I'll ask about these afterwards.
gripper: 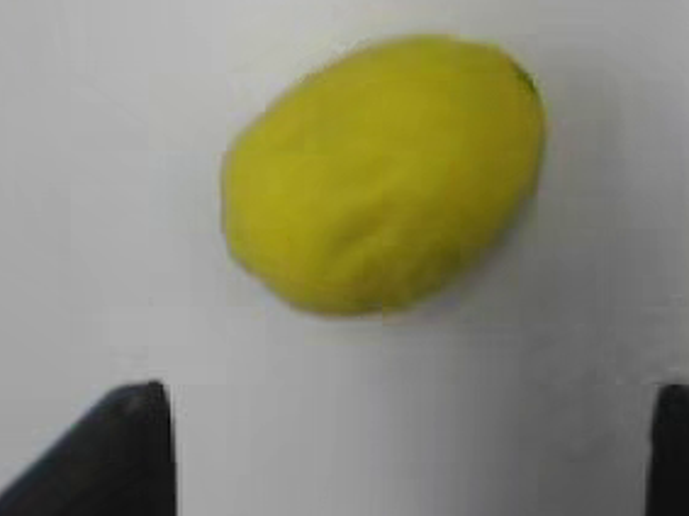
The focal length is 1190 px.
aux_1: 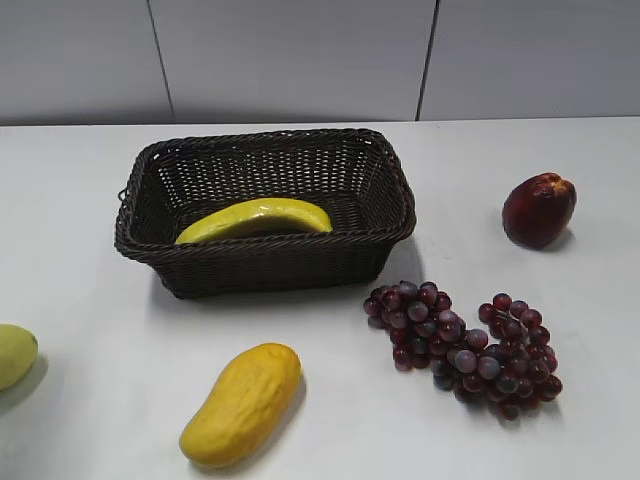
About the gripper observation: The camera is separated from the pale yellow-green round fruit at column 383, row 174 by 28.0 cm.
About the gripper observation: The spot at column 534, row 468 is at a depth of 34.2 cm.
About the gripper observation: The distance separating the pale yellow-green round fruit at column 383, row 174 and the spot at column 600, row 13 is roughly 8.6 cm.
